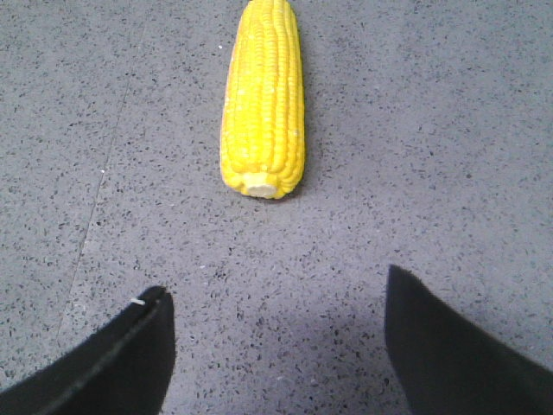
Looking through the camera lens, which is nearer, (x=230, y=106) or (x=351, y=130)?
(x=230, y=106)

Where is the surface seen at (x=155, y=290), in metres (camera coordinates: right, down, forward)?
(-0.030, 0.024, 0.109)

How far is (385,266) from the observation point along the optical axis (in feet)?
0.82

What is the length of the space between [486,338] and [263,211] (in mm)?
192

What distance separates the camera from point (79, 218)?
0.874 feet

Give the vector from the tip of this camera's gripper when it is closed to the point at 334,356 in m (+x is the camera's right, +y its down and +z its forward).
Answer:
(0.029, 0.052, 0.109)

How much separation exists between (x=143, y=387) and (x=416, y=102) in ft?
0.90

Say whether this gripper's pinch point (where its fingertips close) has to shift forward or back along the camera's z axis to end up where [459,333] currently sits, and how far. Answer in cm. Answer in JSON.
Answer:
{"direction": "back", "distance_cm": 3.3}

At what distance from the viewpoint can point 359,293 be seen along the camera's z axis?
0.24 metres

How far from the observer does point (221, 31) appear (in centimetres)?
34.8

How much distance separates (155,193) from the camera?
274 mm

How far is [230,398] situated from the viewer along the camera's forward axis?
21.7 centimetres

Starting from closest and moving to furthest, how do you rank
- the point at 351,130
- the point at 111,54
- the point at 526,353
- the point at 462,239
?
the point at 526,353
the point at 462,239
the point at 351,130
the point at 111,54

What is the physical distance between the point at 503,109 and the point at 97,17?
325 mm

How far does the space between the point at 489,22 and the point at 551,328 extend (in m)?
0.24

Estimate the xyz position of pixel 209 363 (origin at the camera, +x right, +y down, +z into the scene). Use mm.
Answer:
(-34, 87, 224)

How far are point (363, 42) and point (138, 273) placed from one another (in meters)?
0.24

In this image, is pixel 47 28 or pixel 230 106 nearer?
pixel 230 106

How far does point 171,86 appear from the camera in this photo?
0.32 meters

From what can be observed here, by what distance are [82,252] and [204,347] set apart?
0.09 m

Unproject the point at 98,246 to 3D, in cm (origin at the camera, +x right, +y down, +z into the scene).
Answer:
(-10.5, 3.0, 25.7)

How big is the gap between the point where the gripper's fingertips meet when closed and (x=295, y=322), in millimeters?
124

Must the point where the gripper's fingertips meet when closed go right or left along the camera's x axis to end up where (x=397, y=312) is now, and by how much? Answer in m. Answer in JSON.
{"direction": "right", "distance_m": 0.028}

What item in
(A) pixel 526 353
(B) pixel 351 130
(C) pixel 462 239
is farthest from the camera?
(B) pixel 351 130

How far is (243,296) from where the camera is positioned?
0.24 metres

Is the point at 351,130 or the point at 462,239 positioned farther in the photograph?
the point at 351,130

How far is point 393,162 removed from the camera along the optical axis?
0.28 metres
